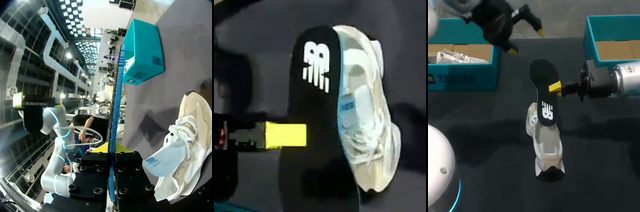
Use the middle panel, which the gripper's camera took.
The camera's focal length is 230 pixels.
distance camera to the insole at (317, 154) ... 22.1 centimeters
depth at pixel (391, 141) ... 36.4 centimeters
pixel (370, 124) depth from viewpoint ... 32.7 centimeters
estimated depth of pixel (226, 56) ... 61.4 centimeters
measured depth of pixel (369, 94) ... 30.1 centimeters
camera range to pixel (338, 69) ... 22.5 centimeters
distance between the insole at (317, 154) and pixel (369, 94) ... 12.4 centimeters
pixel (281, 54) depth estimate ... 53.2 centimeters
